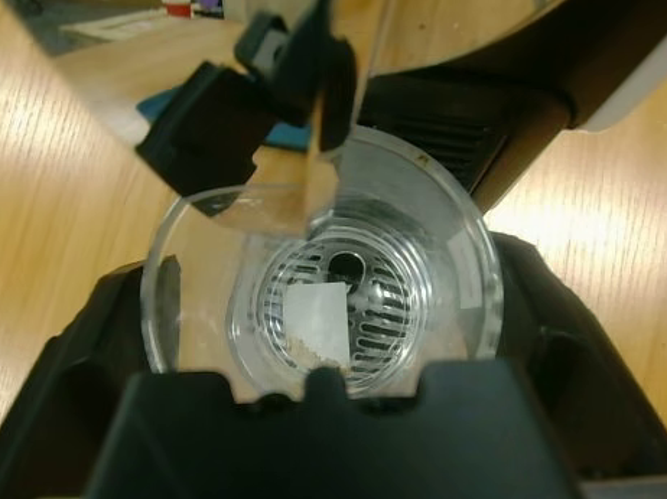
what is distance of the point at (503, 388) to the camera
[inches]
2.1in
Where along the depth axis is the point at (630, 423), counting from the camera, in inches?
2.6in
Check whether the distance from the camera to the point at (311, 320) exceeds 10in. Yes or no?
No
